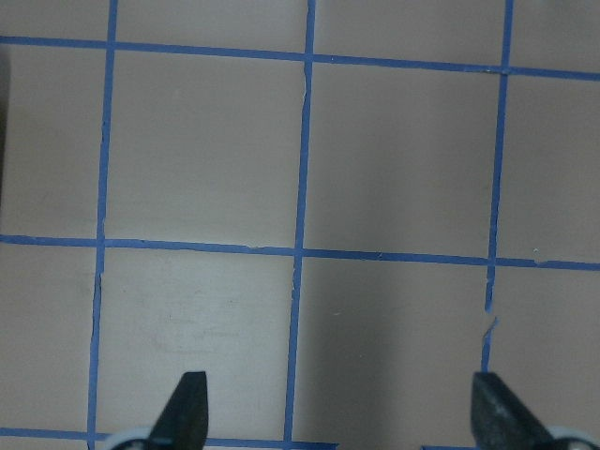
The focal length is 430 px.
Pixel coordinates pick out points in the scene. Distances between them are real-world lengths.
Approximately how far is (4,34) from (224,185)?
32.2 centimetres

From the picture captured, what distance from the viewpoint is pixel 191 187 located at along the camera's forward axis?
20.88 inches

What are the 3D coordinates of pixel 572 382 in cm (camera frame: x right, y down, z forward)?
(34.0, 20.1, 54.7)

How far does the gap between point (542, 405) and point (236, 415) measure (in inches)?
15.16

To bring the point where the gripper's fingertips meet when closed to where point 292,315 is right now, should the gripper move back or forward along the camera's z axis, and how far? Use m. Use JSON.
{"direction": "forward", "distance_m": 0.376}

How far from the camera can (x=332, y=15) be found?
20.94 inches

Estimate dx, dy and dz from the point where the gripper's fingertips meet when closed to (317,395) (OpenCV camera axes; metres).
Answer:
(0.004, 0.154, 0.378)

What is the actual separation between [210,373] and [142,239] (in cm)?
18.4

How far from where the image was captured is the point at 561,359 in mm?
546

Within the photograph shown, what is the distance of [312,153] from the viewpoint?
0.534 m

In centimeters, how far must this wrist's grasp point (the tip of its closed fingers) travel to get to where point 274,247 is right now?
37.8

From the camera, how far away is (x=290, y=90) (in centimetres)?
53.2

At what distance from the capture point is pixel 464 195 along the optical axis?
0.539 meters

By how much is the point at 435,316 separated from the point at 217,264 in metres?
0.277

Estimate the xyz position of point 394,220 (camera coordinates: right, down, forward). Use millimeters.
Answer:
(112, -4, 538)

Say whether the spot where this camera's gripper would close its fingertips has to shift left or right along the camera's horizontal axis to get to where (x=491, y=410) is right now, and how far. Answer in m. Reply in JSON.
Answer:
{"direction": "right", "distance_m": 0.044}

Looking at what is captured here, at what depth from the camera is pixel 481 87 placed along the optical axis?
538 mm

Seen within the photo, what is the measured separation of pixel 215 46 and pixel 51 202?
0.902 ft

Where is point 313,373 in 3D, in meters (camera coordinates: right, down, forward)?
(0.012, 0.185, 0.538)

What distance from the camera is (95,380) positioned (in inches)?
20.89

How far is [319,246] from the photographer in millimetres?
536

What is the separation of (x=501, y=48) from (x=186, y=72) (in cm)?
39.0
